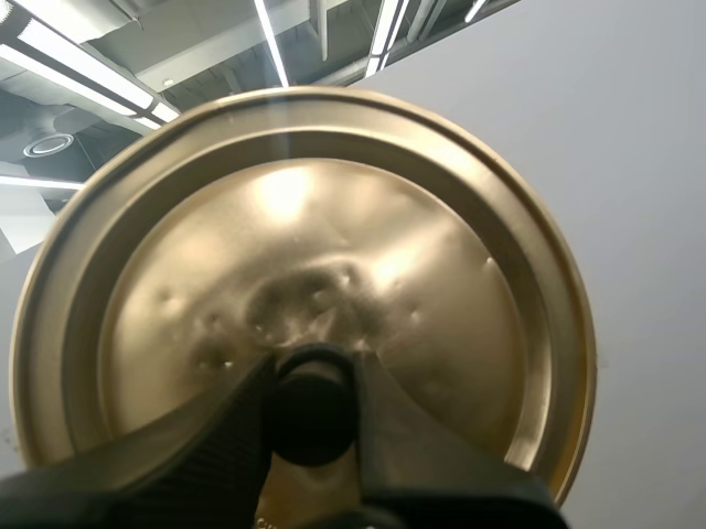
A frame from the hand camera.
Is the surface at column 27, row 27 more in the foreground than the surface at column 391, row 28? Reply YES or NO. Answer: YES
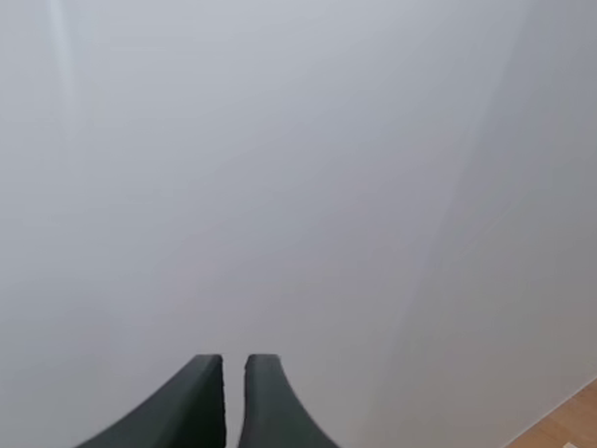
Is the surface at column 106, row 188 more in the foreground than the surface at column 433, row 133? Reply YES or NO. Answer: YES
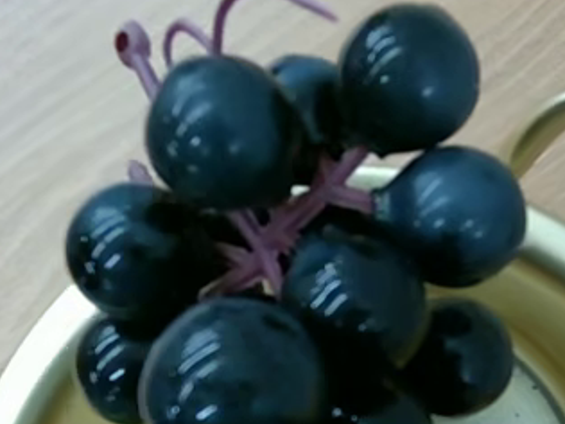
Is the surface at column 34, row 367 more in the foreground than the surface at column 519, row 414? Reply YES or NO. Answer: YES
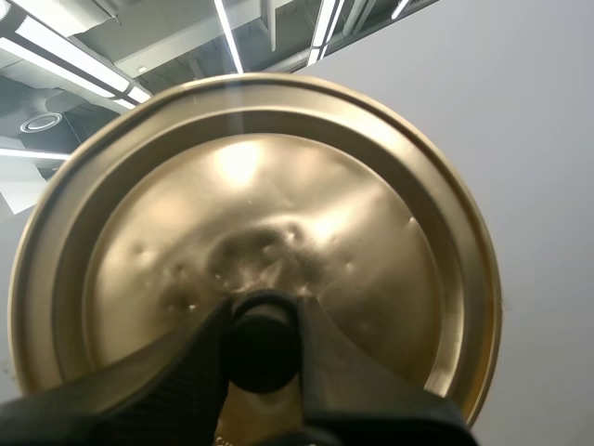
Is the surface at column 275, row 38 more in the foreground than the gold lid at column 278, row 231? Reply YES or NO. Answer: NO
